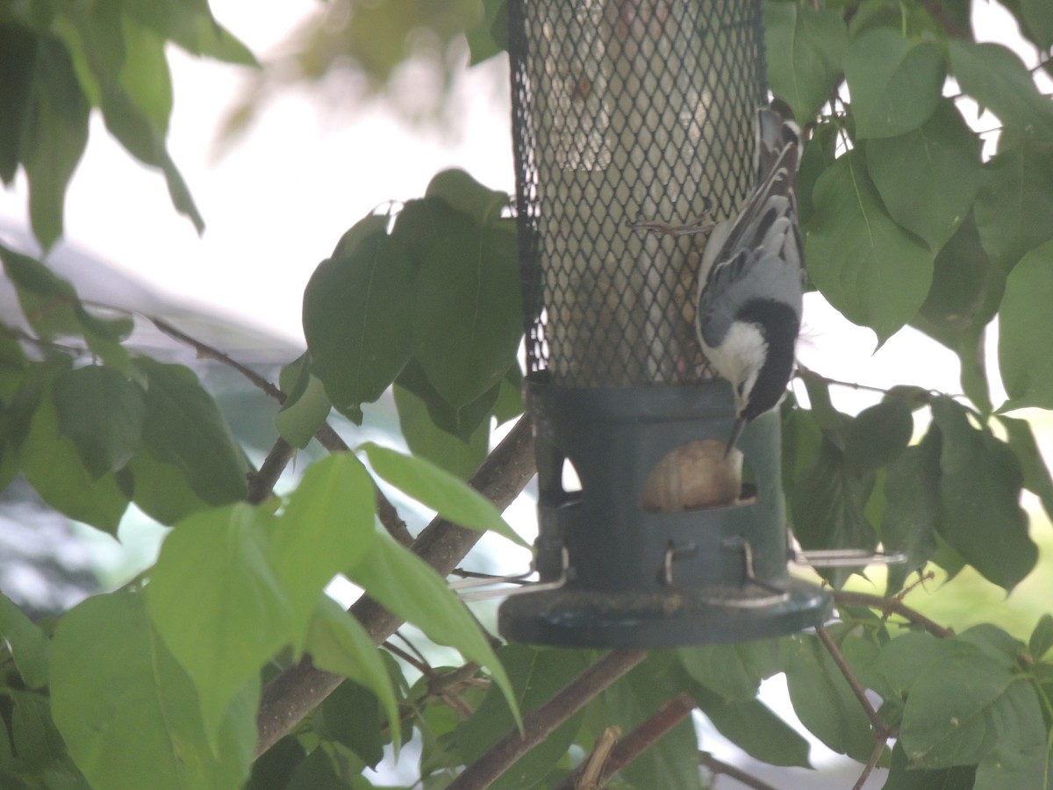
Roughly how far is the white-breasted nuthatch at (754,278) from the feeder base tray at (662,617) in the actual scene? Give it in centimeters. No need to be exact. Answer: 15
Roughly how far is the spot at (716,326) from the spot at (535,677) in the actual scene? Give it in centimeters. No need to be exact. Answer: 18
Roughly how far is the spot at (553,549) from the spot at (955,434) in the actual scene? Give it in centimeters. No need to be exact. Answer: 19
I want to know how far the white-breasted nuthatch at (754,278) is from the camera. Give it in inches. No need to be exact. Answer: 32
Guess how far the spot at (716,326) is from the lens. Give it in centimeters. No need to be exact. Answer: 83
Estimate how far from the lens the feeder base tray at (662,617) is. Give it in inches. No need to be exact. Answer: 31
